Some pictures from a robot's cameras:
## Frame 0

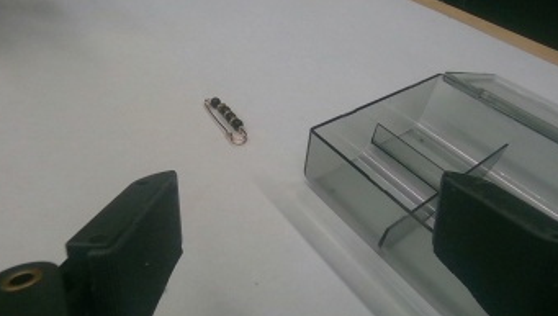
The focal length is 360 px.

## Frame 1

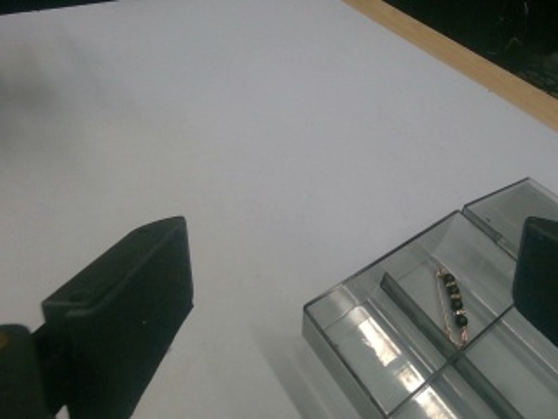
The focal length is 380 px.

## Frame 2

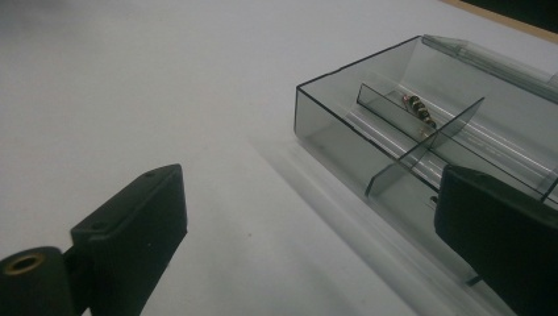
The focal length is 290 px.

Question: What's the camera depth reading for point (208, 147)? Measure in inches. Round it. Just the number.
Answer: 7

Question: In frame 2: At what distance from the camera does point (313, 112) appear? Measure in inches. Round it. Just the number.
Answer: 6

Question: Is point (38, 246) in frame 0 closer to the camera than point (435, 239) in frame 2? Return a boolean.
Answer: False

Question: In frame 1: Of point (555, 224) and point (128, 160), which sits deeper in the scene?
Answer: point (128, 160)

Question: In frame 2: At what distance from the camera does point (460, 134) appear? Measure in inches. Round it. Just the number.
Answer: 8

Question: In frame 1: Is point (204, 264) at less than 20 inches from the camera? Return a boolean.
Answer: True

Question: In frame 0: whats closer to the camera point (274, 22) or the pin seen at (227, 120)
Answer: pin seen at (227, 120)

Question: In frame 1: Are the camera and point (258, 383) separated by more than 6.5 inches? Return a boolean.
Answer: True

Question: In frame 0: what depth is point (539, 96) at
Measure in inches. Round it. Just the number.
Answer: 13

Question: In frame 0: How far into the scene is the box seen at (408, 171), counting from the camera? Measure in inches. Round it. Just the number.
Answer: 9

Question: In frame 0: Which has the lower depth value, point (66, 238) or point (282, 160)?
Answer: point (66, 238)

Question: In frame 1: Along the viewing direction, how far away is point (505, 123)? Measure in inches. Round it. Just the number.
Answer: 15

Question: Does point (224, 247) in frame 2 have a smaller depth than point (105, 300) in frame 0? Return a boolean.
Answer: False

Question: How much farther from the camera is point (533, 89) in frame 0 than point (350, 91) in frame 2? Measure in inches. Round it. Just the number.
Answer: 6

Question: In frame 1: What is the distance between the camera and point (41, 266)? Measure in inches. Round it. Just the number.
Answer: 10

